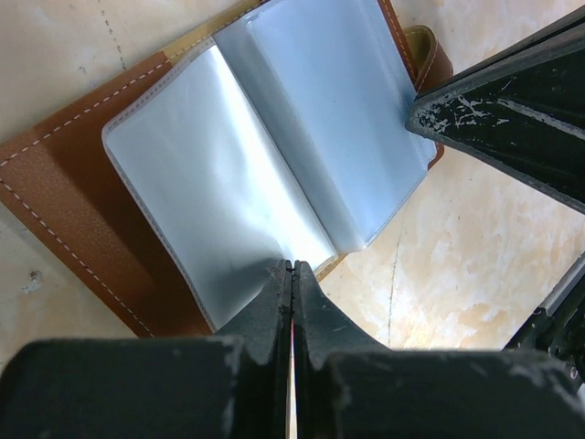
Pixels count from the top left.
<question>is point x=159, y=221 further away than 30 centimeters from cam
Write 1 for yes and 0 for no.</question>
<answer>0</answer>
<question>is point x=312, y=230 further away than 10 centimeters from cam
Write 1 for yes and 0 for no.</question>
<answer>1</answer>
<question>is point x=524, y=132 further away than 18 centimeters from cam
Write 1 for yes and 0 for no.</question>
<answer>0</answer>
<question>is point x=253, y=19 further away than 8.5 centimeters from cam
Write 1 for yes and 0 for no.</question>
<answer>1</answer>
